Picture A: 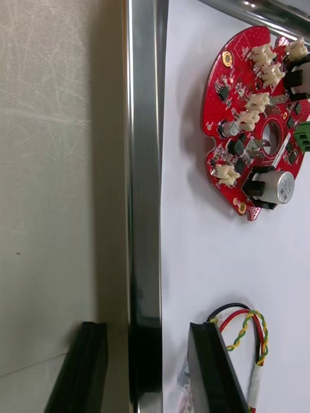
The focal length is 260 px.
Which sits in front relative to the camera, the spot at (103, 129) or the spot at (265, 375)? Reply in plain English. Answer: Between the spot at (103, 129) and the spot at (265, 375), the one that comes first in depth is the spot at (103, 129).
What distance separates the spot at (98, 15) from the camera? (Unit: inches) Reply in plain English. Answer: Seen from the camera, the spot at (98, 15) lies at a depth of 4.0 inches.
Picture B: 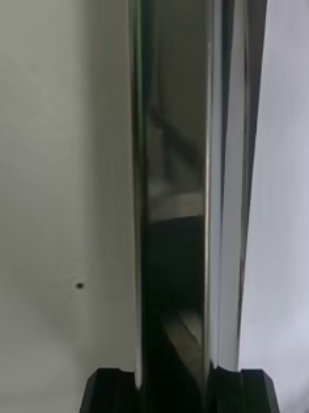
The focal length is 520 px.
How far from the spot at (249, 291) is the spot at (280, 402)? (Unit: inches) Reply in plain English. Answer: Measured in 3D, the distance from the spot at (280, 402) to the spot at (249, 291) is 1.2 inches.
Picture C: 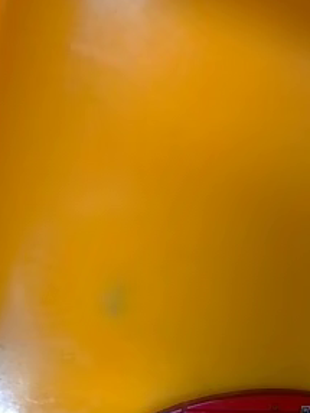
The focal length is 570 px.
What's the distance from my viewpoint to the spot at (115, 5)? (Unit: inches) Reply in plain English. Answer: From where the picture was taken, the spot at (115, 5) is about 3.5 inches away.
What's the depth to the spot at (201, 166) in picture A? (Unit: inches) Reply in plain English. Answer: Looking through the camera, the spot at (201, 166) in picture A is about 4.9 inches away.
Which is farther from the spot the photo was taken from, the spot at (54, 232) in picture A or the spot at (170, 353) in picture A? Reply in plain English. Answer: In terms of distance to the camera, between the spot at (54, 232) in picture A and the spot at (170, 353) in picture A the larger belongs to the spot at (170, 353) in picture A.
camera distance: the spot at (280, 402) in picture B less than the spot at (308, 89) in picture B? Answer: no
